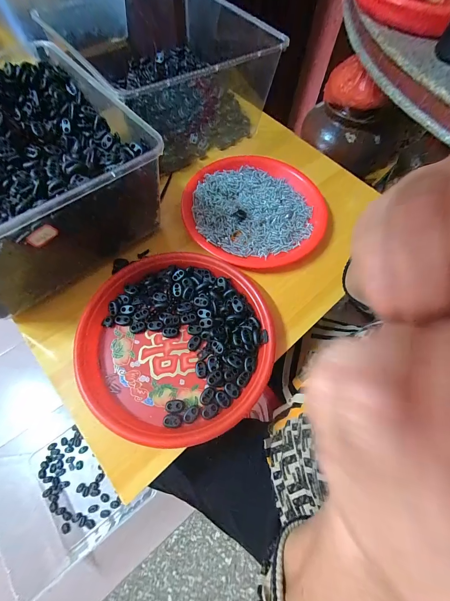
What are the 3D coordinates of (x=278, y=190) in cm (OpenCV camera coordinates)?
(9.3, -19.0, 44.4)

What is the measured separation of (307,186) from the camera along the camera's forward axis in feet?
1.459

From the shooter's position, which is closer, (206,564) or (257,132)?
(257,132)

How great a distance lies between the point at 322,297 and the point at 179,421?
0.258m

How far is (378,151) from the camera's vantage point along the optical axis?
1.063m

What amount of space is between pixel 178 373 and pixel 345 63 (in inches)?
45.93

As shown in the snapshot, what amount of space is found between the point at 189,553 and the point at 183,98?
1032 millimetres

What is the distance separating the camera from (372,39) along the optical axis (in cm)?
60.7

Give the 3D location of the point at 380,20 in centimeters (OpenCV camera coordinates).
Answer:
(35.5, -64.0, 58.7)

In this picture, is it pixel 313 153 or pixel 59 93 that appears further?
pixel 313 153

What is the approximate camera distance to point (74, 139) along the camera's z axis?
1.189ft

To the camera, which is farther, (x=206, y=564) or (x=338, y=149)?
(x=338, y=149)

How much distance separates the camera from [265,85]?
2.044 ft

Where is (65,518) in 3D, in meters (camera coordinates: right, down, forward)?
(-0.411, 0.561, 0.660)

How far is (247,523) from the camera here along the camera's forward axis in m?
0.360

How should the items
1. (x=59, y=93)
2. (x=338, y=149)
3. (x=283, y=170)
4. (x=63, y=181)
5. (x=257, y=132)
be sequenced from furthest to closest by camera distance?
(x=338, y=149) > (x=257, y=132) > (x=283, y=170) > (x=59, y=93) > (x=63, y=181)

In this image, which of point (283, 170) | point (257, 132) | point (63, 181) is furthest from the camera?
point (257, 132)

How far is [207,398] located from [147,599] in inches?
27.04

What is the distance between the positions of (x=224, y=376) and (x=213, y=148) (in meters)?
0.436

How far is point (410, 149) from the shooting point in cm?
109.0

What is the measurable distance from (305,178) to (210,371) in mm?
365

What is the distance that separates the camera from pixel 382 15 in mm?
582

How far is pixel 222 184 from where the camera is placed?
438 mm
